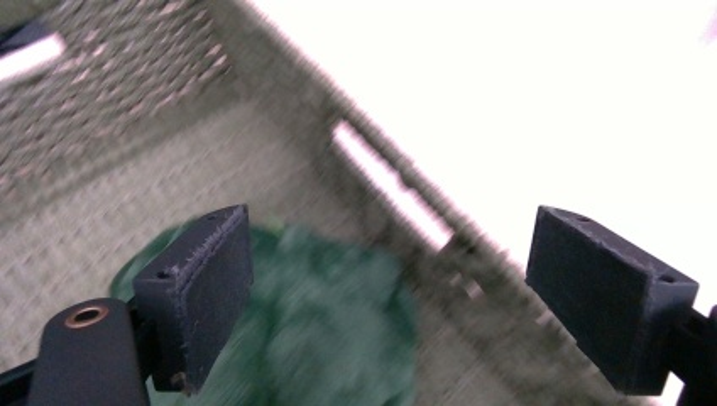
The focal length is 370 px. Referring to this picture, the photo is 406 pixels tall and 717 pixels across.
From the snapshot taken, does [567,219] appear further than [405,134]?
No

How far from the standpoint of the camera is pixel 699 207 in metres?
0.270

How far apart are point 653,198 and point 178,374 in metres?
0.329

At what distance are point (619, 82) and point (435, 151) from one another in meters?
0.186

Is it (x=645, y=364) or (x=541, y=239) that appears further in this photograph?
(x=541, y=239)

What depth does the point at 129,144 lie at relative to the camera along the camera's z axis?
276 millimetres

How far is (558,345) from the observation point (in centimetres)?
14.2

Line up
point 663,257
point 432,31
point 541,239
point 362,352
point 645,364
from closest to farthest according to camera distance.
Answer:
point 645,364
point 541,239
point 362,352
point 663,257
point 432,31

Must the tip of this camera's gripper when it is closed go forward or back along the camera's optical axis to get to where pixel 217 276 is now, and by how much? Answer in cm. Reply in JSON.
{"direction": "back", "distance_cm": 3.6}

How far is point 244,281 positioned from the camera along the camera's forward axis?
9.3cm

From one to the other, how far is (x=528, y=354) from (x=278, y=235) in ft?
0.517

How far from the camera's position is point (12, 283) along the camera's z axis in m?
0.233

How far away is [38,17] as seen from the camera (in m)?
0.205

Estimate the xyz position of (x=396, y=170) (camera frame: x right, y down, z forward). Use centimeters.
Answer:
(1.5, -1.4, 15.0)

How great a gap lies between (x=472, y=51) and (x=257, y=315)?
28.3 centimetres

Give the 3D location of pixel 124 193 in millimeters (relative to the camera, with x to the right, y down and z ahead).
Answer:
(-167, -7, 260)

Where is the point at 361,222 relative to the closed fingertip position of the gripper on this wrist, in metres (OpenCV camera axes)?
(-0.008, 0.006, 0.137)

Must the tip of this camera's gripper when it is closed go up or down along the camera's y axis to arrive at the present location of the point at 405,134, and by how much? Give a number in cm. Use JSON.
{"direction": "up", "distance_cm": 6.2}

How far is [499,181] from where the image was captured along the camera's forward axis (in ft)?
0.901

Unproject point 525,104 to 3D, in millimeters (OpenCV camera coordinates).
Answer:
(139, -83, 306)

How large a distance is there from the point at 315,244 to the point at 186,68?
0.557ft

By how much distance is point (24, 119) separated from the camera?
238 mm

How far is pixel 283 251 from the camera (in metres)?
0.236

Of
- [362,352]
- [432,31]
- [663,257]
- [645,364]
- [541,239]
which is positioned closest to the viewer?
[645,364]

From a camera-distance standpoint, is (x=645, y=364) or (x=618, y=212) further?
(x=618, y=212)

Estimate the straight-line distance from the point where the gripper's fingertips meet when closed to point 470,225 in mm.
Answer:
40

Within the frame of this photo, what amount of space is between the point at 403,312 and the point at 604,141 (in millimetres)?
216
